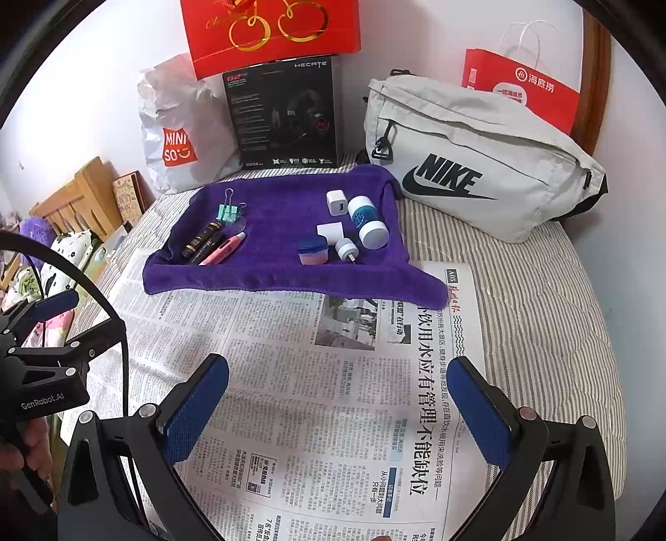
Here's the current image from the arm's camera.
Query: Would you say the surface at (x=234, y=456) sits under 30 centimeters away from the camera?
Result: Yes
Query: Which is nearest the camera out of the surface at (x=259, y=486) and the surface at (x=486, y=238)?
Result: That's the surface at (x=259, y=486).
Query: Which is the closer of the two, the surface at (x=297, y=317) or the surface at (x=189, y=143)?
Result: Looks like the surface at (x=297, y=317).
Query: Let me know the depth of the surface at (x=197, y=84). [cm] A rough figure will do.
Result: Roughly 32 centimeters from the viewpoint.
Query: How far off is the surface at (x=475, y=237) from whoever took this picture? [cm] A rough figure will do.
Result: 34 centimeters.
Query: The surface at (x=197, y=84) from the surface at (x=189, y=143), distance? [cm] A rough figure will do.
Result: roughly 13 centimeters
